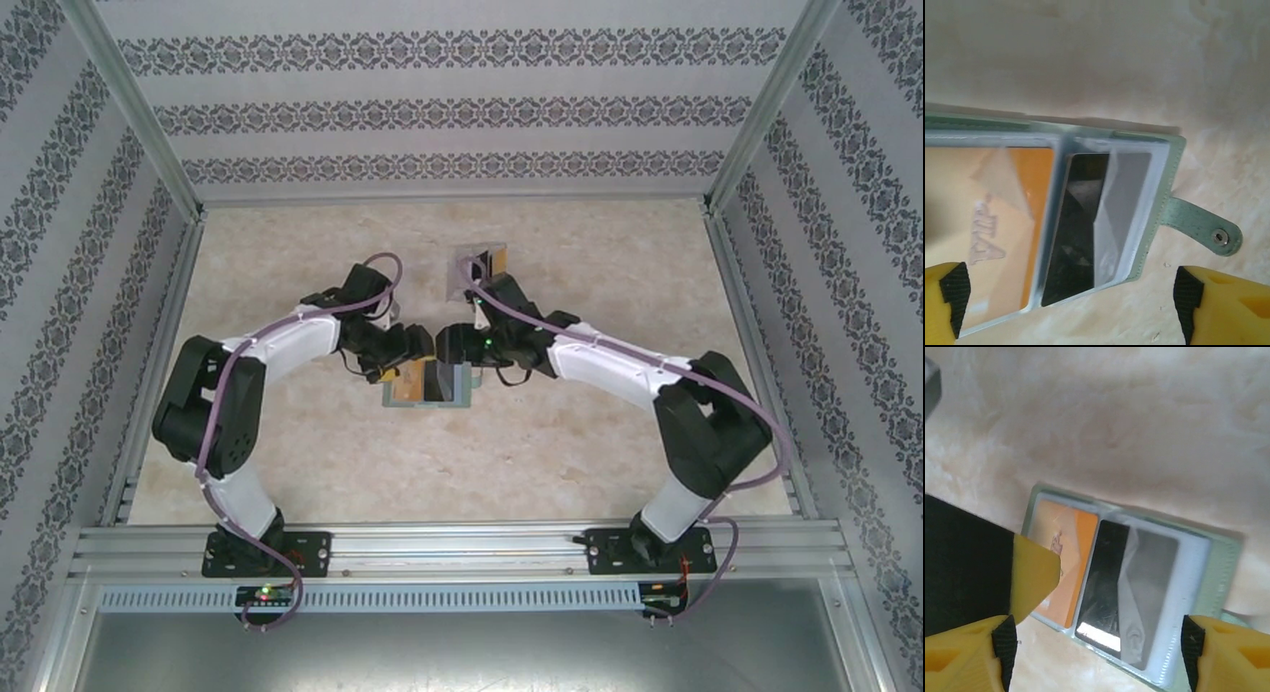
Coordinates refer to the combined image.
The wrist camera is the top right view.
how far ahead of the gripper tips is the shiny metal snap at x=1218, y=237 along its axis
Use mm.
68

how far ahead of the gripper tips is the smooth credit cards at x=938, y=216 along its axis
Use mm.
15

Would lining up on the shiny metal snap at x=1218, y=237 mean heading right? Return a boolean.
true

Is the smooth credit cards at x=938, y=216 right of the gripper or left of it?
left

